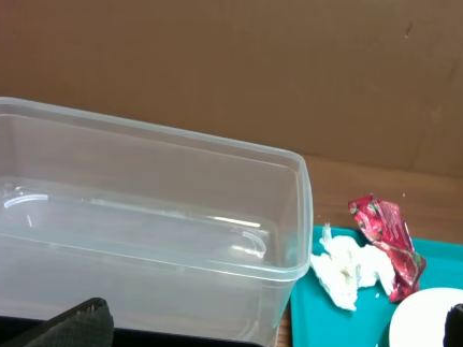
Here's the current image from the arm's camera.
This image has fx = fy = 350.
Measured against the claw, the teal tray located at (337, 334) lies right.
In the gripper's frame, the teal tray's up/down displacement from the approach line is 0.167 m down.
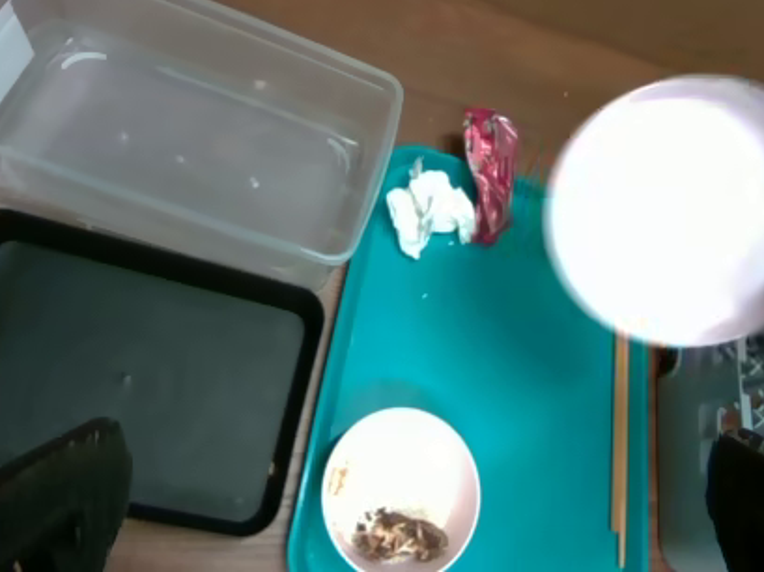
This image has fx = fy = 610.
Measured against the claw, the bowl located at (402, 470) lies left.
In the gripper's frame, the bowl located at (402, 470)'s up/down displacement from the approach line is 0.305 m down.
